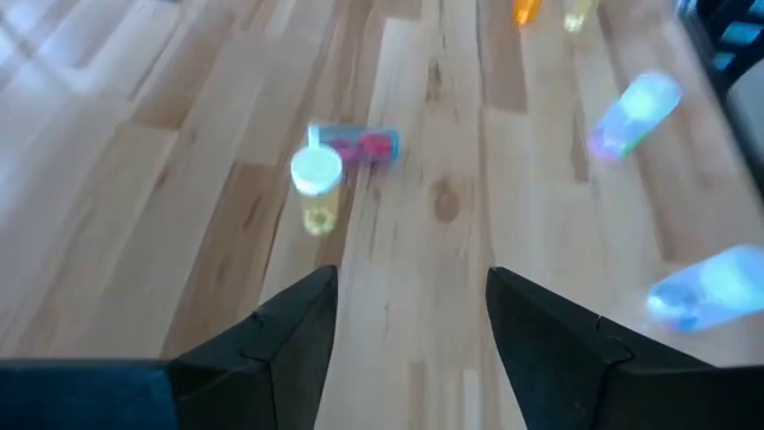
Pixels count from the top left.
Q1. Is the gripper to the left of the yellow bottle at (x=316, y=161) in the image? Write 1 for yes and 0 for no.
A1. 0

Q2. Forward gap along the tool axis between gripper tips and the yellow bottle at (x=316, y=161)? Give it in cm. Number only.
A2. 10.7

